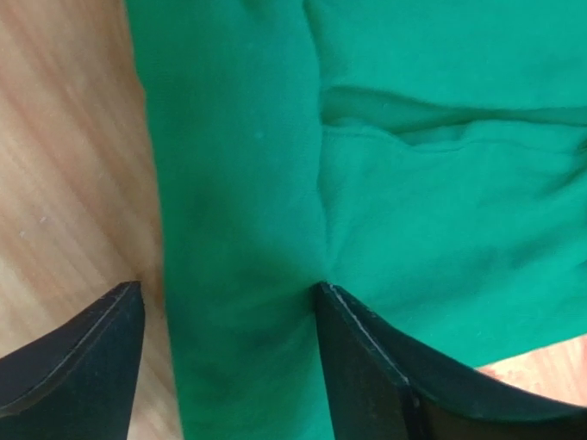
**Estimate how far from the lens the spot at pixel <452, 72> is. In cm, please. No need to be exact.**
Around 19 cm

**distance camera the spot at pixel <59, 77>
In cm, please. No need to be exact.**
Around 13 cm

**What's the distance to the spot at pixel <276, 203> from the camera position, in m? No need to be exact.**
Around 0.14 m

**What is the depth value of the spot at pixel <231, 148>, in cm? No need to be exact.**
Around 14 cm

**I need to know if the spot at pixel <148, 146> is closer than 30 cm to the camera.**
Yes

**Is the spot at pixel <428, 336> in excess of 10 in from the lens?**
No

